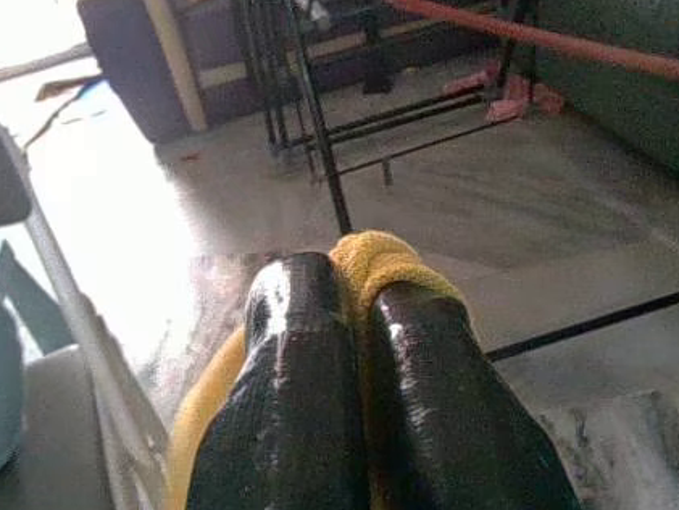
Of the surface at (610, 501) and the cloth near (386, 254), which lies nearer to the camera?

the cloth near (386, 254)

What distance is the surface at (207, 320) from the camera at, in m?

1.229 meters

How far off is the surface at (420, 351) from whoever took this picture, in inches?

2.8 inches

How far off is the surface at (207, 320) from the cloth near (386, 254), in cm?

116.9 centimeters

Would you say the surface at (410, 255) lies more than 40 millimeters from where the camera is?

yes

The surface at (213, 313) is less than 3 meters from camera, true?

yes

